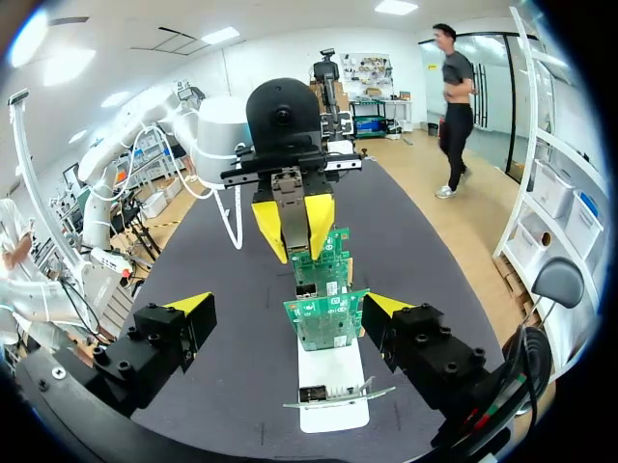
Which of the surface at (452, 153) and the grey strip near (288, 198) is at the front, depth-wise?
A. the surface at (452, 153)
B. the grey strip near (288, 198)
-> B.
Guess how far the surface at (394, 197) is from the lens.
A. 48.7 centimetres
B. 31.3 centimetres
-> A.
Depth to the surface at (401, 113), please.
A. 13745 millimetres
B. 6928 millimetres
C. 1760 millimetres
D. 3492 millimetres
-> D.
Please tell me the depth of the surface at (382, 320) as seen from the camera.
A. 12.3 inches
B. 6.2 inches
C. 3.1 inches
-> C.
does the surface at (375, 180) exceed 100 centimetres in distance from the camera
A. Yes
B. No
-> B.
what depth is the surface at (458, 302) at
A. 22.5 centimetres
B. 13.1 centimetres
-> A.
